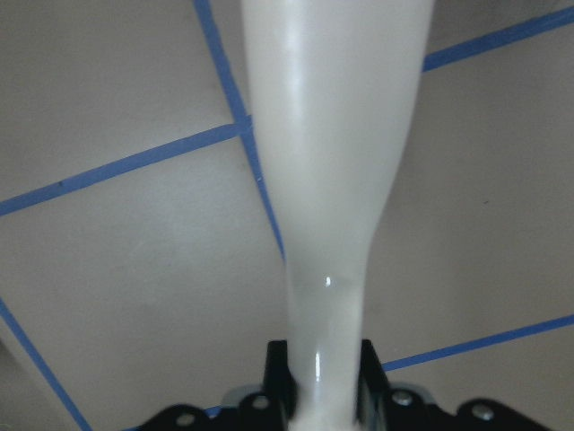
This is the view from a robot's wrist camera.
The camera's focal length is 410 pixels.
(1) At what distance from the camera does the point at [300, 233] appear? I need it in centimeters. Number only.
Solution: 12
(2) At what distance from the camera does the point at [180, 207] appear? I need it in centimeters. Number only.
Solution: 31
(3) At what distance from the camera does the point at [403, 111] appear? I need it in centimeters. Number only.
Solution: 12
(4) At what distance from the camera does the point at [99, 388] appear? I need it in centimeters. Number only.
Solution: 37
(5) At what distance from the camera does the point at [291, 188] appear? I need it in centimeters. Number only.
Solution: 12
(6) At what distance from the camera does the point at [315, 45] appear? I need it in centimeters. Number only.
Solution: 10
